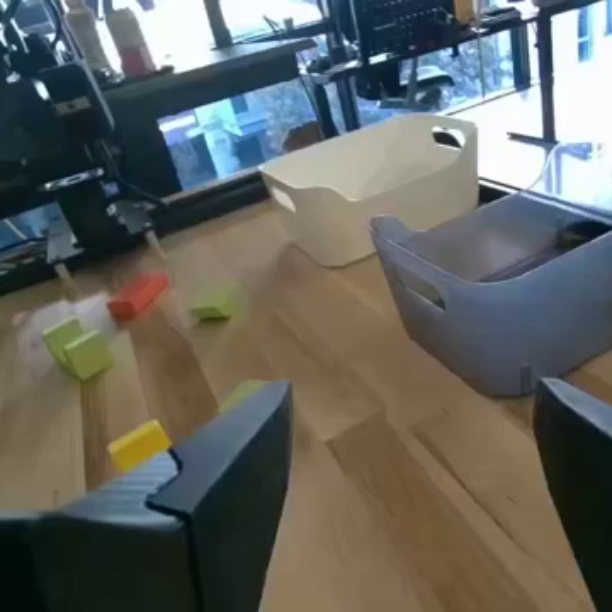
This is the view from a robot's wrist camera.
the light green block located at (x=90, y=359) forward distance from tips along the gripper's pointing direction: 0.296m
Euclidean distance to the light green cube located at (x=215, y=306) from fingertips: 0.380m
the light green block located at (x=90, y=359) side-to-side offset from the jaws: left: 0.230m
